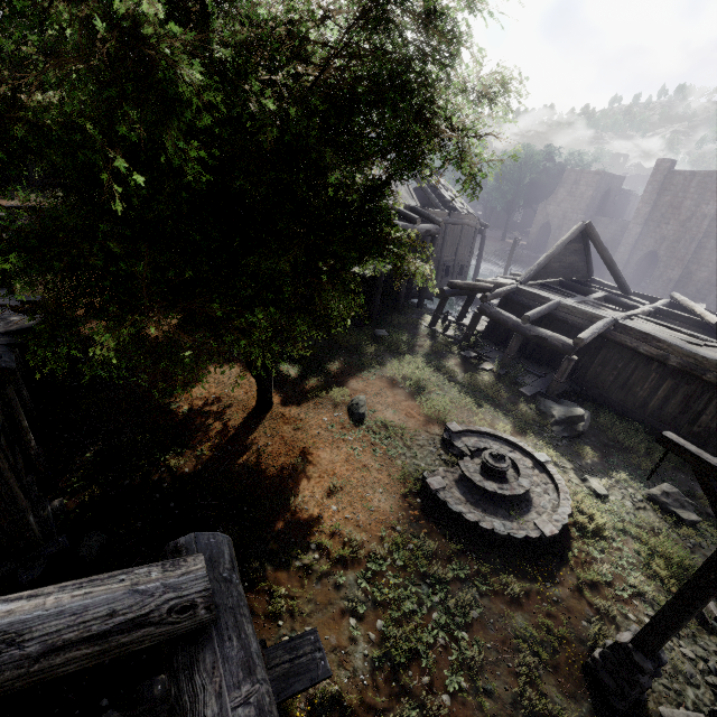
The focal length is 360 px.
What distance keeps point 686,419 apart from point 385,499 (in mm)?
12101

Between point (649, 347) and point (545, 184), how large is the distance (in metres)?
43.6

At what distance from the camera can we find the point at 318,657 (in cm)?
409

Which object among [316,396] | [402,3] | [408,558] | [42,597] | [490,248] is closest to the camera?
[42,597]

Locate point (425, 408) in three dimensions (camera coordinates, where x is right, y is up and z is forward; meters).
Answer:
(2.35, -1.76, 12.64)

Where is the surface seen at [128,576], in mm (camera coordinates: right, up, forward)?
(-1297, -1227, 2020)

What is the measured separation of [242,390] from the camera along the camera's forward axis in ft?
39.9

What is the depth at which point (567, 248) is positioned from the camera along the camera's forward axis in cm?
1941

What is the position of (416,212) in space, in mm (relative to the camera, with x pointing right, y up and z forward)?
(3440, 8717, 21375)

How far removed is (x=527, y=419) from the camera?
1355 cm

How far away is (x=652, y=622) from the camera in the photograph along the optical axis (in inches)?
225

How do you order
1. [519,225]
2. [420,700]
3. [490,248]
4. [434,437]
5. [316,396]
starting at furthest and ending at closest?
[519,225] → [490,248] → [316,396] → [434,437] → [420,700]

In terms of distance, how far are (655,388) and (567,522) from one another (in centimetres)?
787

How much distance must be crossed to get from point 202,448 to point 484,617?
7.66m

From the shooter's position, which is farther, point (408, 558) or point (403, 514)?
point (403, 514)

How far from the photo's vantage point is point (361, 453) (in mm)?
10539

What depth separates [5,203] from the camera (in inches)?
1056

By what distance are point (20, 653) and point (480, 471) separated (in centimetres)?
991

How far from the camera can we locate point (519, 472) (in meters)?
10.0

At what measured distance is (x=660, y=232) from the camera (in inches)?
1414

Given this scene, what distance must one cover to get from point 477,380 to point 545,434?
10.9 ft

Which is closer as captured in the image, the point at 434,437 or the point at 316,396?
the point at 434,437

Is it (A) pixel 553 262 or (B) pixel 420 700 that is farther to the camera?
(A) pixel 553 262
